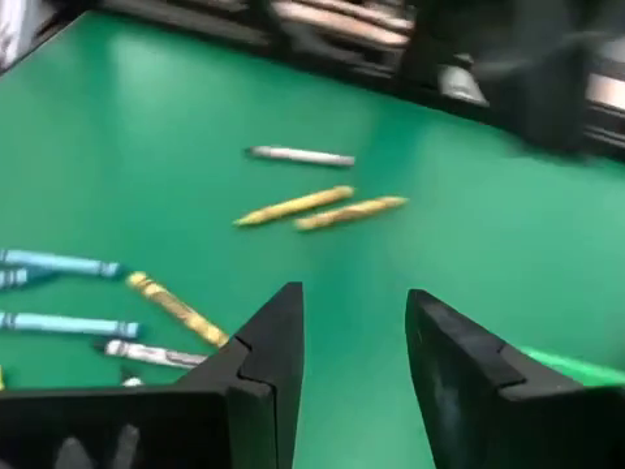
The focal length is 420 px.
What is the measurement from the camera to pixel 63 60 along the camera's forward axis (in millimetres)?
376

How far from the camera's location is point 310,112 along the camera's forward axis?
38.5cm

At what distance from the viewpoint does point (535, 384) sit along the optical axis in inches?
2.35

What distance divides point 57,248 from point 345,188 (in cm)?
20.3

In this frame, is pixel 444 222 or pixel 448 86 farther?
pixel 448 86

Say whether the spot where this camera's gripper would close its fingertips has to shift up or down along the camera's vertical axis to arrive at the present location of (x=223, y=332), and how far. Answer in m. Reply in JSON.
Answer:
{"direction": "down", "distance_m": 0.039}

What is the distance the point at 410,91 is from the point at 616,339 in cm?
27.5

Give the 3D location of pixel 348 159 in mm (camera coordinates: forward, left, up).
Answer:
(353, -30, 62)

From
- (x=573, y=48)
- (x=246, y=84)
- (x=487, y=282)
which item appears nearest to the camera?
(x=573, y=48)

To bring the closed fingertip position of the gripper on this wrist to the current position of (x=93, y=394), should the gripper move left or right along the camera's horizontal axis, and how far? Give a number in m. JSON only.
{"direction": "left", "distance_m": 0.031}

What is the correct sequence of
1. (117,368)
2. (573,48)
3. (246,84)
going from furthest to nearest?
(246,84) > (117,368) > (573,48)

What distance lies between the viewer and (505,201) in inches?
14.15

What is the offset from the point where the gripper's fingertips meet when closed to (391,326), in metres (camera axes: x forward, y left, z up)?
(0.164, -0.039, -0.040)

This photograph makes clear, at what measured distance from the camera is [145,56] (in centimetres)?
39.7

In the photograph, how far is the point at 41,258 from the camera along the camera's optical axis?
0.829 feet

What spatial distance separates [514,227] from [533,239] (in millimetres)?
17

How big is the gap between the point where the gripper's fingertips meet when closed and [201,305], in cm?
17.2

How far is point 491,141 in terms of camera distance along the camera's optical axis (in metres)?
0.41

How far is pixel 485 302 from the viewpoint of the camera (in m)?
0.29

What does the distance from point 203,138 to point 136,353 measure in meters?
0.18

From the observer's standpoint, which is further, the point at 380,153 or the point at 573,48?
the point at 380,153

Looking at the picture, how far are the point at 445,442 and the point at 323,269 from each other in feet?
0.69

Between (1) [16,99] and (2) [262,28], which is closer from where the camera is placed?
(1) [16,99]

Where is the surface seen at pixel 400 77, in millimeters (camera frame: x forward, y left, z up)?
(414, -87, 154)

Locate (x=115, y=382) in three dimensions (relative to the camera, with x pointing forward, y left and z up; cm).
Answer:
(22.7, 10.6, -8.0)

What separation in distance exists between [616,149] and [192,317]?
0.43m

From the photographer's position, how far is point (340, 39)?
1.448 feet
